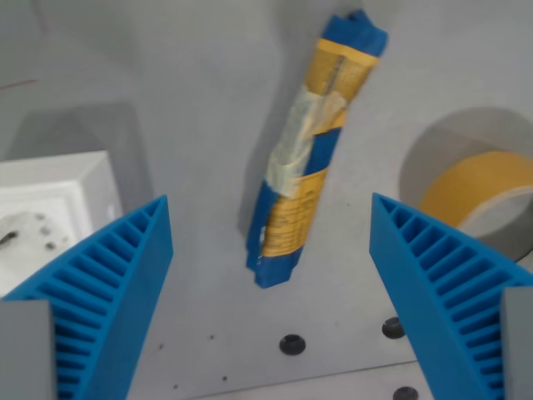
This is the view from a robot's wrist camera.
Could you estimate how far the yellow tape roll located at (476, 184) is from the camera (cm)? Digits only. 26.4
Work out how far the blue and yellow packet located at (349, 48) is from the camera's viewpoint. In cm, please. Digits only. 23.4
